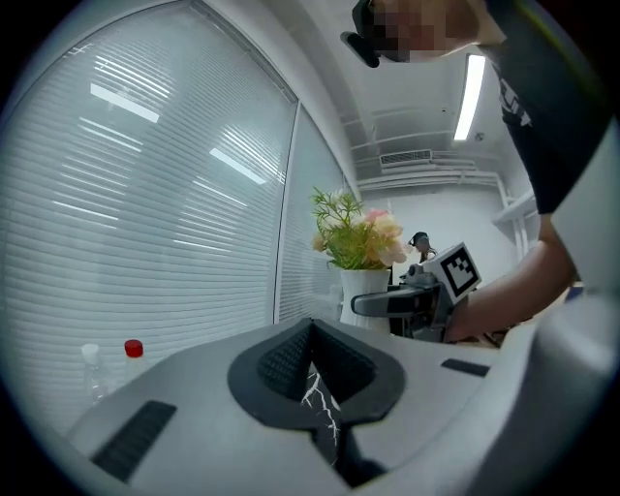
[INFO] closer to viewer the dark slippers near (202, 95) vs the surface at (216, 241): No dark slippers in view
[INFO] flowers (x, y): (358, 238)
[INFO] farther of the surface at (229, 291) and the surface at (177, 296): surface at (229, 291)
[INFO] depth to the surface at (187, 305) (cm): 35.4
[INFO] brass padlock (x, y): No brass padlock in view
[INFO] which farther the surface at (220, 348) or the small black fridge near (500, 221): Not in the image
